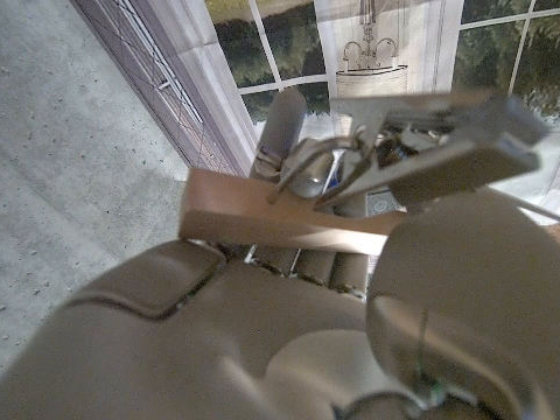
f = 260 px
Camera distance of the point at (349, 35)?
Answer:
Estimated at 372 mm.
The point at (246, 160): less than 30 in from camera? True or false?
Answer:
true
